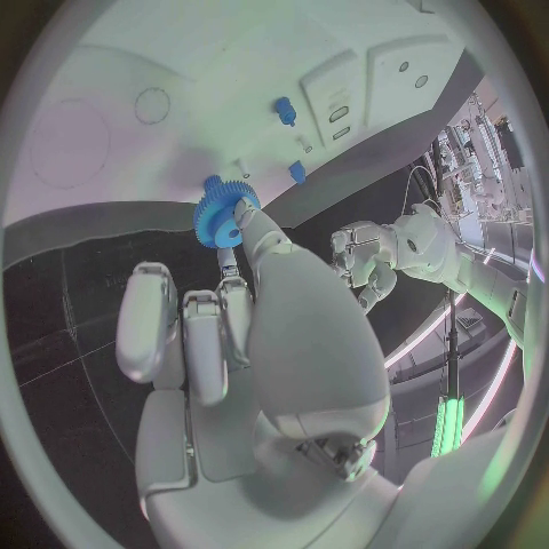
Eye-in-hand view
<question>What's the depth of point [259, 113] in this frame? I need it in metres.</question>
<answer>0.104 metres</answer>
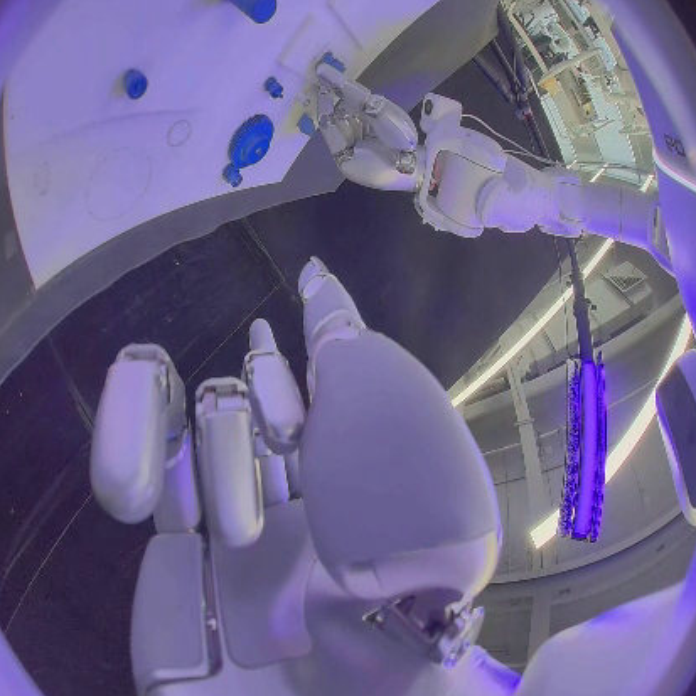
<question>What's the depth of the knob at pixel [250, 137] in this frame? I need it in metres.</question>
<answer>0.198 metres</answer>
